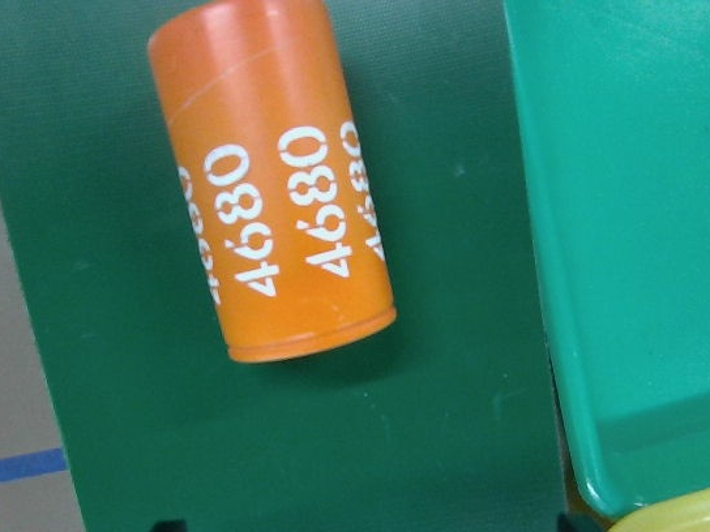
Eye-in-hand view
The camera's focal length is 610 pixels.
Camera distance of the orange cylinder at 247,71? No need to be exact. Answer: about 5 inches
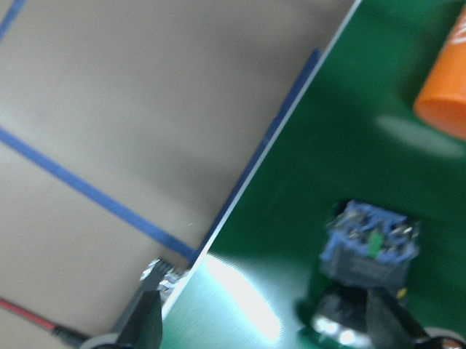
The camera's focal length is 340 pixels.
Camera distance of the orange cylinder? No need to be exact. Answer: about 6 inches
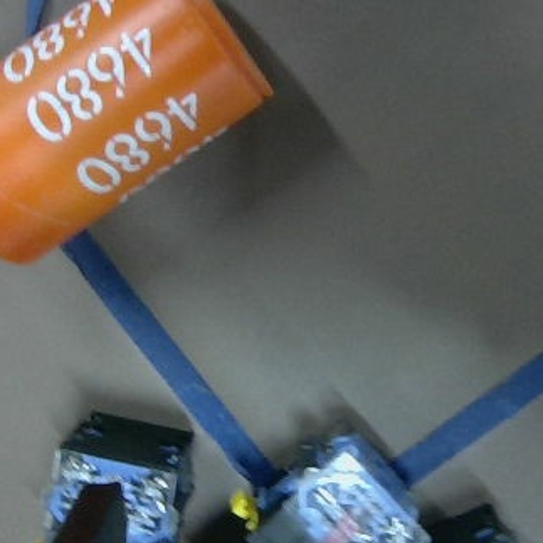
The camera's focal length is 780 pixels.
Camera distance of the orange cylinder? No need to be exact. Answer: about 7 inches
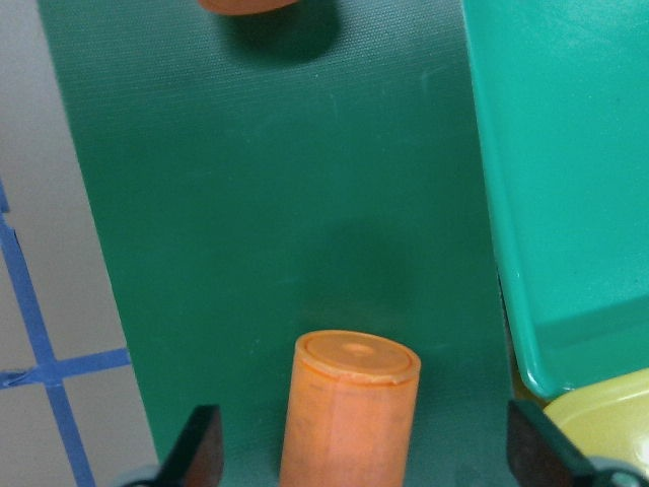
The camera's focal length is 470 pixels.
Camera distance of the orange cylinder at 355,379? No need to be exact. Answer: about 6 inches
